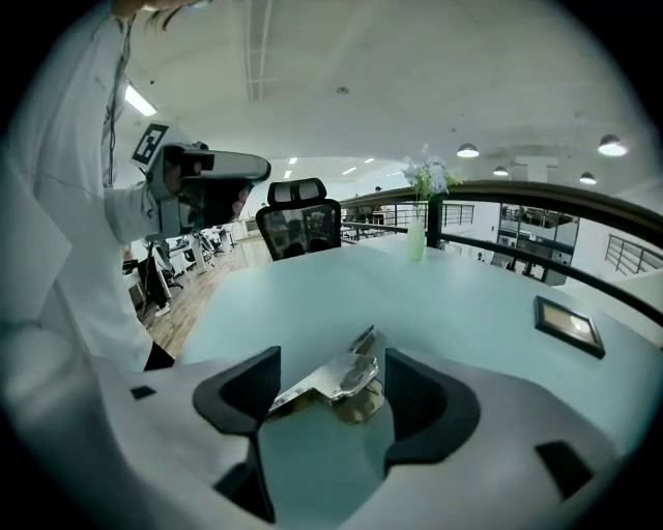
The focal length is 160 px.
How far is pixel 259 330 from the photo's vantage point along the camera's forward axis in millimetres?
252

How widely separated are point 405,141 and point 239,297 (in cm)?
449.4

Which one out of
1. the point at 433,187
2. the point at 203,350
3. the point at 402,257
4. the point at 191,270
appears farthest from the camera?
the point at 191,270

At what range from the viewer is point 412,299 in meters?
0.275

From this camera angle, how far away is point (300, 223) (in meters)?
0.952

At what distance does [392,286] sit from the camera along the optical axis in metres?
0.336

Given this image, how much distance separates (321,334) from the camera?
0.229 m

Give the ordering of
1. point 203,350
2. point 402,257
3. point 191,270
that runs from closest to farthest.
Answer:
point 203,350 < point 402,257 < point 191,270

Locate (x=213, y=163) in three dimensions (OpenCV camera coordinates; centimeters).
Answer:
(-12.6, -11.6, 12.6)

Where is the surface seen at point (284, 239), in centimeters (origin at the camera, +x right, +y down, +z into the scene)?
(-28.9, -19.1, 94.5)

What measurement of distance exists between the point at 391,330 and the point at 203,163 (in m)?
0.321

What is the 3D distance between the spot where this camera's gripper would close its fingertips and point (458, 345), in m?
0.188

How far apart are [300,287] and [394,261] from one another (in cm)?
30.1

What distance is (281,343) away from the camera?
0.221m

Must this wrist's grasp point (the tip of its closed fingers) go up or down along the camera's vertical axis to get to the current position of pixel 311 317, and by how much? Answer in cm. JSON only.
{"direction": "down", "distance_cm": 3.2}

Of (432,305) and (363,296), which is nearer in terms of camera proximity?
(432,305)

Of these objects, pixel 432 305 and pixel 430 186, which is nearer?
pixel 432 305

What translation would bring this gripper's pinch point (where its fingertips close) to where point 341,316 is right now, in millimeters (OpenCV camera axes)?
(26, 27, 158)

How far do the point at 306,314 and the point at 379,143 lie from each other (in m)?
4.156

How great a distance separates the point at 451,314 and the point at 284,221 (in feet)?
3.078

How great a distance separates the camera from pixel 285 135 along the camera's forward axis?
7.972 feet

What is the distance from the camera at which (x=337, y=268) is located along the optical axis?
1.599ft

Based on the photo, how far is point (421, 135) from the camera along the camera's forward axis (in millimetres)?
2703

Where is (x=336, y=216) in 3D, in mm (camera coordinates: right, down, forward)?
(37, -351, 996)

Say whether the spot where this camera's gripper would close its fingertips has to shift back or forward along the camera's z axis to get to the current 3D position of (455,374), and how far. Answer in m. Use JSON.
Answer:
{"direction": "back", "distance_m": 0.061}

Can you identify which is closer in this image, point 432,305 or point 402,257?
point 432,305

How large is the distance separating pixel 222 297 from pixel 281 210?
2.240 feet
